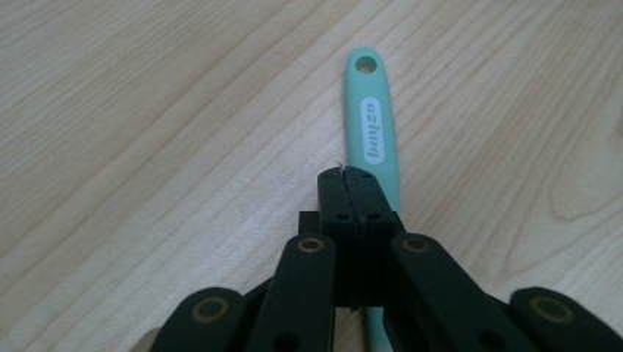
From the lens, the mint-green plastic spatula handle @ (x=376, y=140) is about 9.5 centimeters away.
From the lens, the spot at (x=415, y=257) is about 6.7 centimeters away.
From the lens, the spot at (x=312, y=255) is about 6.7 centimeters away.
